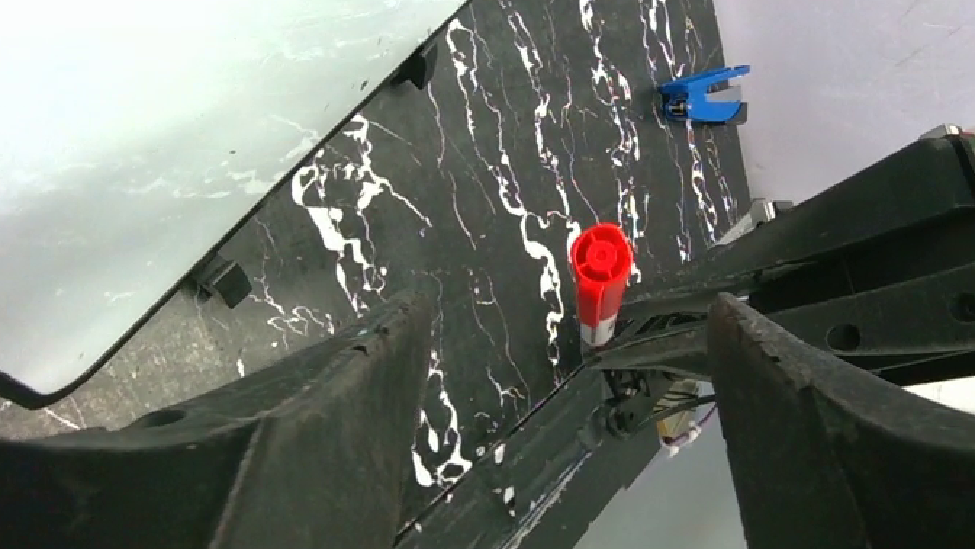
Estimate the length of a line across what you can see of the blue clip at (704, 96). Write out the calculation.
Actual size ≈ 4.8 cm
Opposite edges: (704, 73), (704, 122)
Size in pixels = 122 − 73 = 49 px
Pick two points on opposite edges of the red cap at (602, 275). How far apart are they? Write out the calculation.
Actual size ≈ 1.1 cm
Opposite edges: (576, 275), (628, 275)
Size in pixels = 628 − 576 = 52 px
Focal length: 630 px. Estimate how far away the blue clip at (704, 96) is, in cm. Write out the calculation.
Distance = focal length × actual size / size in pixels = 630 × 4.8 / 49 = 61.7 cm
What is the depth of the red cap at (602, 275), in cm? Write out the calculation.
Distance = focal length × actual size / size in pixels = 630 × 1.1 / 52 = 13.3 cm
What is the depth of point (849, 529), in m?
0.070
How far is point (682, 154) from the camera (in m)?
0.636
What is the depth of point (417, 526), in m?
0.372
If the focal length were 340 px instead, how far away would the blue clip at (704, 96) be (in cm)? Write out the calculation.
Distance = focal length × actual size / size in pixels = 340 × 4.8 / 49 = 33.3 cm
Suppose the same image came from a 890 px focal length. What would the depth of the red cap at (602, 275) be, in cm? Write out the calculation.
Distance = focal length × actual size / size in pixels = 890 × 1.1 / 52 = 18.8 cm
